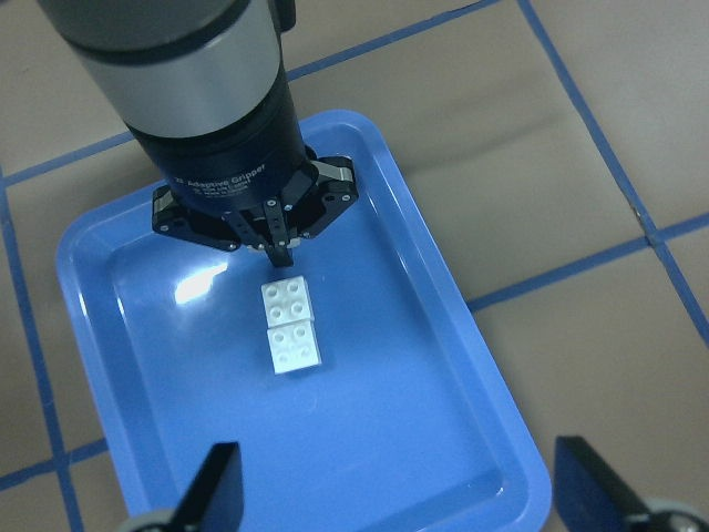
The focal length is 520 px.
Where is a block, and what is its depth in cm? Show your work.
Location: (291, 340)
Edge pixels: (288, 324), (298, 368)
Size in the image = √((298 - 288)² + (368 - 324)²) = 45 px
Actual size ≈ 3.3 cm
Depth = focal length × actual size / size in the image = 520 × 3.3 / 45 = 38.1 cm
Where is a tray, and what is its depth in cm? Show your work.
Location: (402, 435)
Edge pixels: (112, 456), (465, 306)
Size in the image = √((465 - 112)² + (456 - 306)²) = 384 px
Actual size ≈ 26.5 cm
Depth = focal length × actual size / size in the image = 520 × 26.5 / 384 = 35.9 cm
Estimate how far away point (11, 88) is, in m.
0.465
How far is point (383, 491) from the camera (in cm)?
36.2
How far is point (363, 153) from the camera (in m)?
0.401
